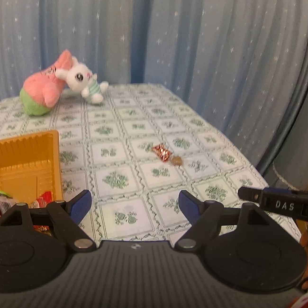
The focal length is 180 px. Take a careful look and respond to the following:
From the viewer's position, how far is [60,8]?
513 millimetres

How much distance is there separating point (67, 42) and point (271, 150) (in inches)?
58.98

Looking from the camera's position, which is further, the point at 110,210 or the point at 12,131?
the point at 12,131

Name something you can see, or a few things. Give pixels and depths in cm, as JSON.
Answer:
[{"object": "orange tray", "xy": [14, 151], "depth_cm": 31.0}]

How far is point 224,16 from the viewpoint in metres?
0.631

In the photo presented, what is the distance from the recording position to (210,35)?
714mm

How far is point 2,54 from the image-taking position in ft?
1.859

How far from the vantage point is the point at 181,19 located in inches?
25.74

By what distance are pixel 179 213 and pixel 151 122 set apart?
1.020 feet

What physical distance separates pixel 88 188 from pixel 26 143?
0.176m

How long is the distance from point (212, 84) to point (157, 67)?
323mm

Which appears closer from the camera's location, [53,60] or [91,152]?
[91,152]

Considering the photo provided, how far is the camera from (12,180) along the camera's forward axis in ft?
0.961

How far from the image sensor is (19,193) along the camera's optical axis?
27.6 centimetres

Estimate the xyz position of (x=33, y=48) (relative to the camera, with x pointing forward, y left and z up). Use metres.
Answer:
(0.625, 0.599, 0.545)

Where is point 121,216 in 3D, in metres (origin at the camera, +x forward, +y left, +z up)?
(0.294, 0.055, -0.111)

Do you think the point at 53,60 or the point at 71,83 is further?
the point at 53,60

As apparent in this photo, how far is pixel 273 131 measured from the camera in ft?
3.481
